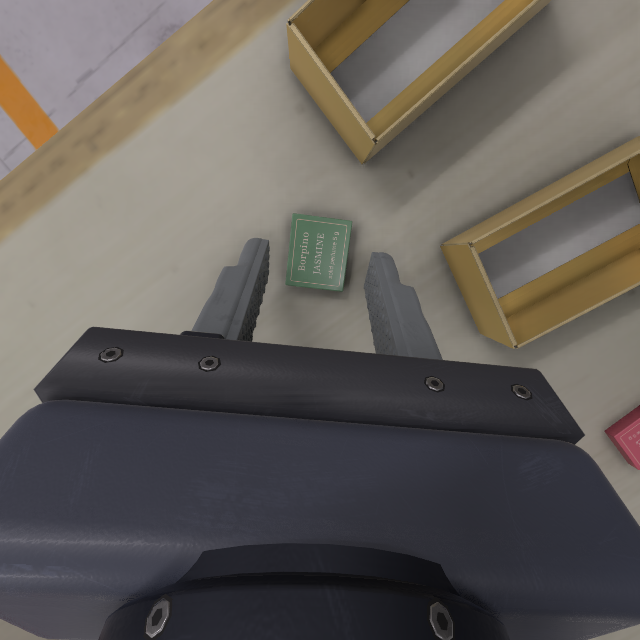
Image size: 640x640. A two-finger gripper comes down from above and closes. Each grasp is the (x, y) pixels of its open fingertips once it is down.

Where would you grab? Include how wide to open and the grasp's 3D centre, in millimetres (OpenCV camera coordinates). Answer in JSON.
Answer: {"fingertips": [[268, 250], [367, 257]], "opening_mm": 55, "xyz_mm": [-1, -36, 181]}

